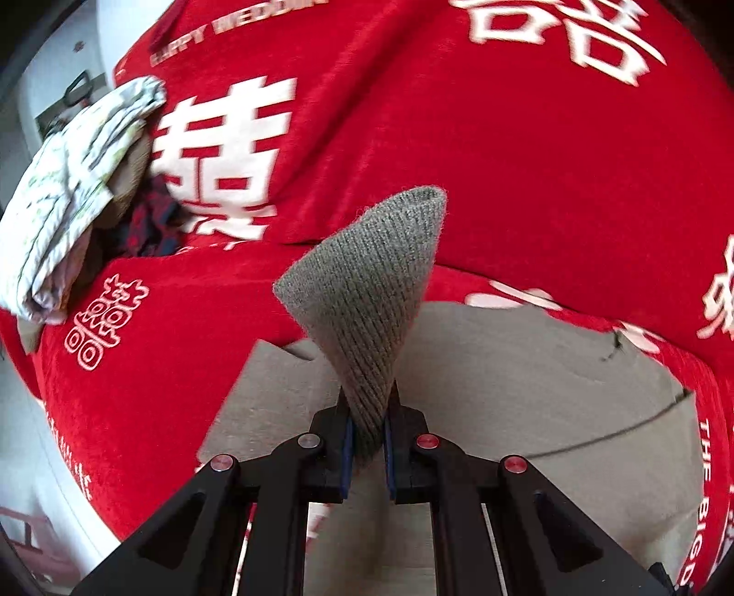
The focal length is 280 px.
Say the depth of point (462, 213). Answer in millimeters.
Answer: Estimated at 283 millimeters.
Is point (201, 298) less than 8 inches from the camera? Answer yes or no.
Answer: No
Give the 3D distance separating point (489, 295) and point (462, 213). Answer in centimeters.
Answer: About 10.8 centimeters apart.
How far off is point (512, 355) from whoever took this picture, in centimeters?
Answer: Close to 25.4 centimeters.
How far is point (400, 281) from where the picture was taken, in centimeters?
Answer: About 8.5 centimeters.
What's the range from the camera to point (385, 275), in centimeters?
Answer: About 8.3 centimeters.
